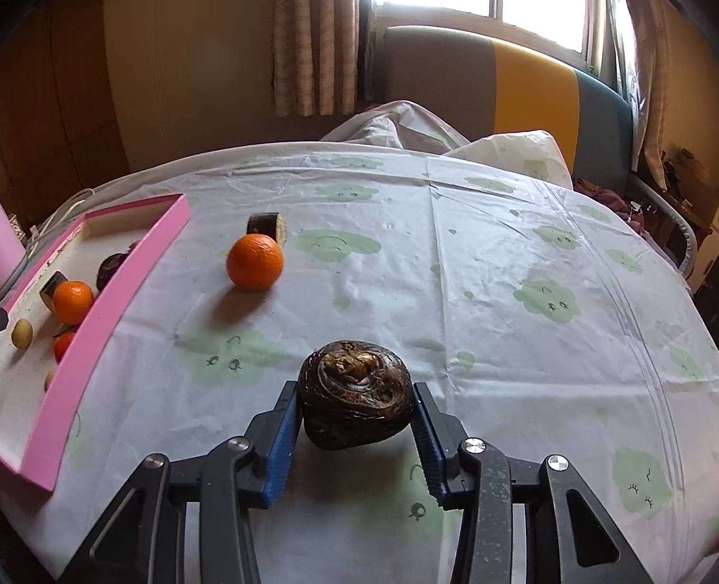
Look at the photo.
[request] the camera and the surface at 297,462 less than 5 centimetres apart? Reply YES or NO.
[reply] NO
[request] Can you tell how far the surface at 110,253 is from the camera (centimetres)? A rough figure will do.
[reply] 23 centimetres
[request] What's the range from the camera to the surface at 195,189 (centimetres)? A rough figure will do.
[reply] 33 centimetres
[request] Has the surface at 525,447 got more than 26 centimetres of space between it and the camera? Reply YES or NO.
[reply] NO
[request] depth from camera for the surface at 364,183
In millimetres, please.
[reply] 322 millimetres
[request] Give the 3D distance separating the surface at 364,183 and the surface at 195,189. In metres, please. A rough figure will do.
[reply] 0.22 metres
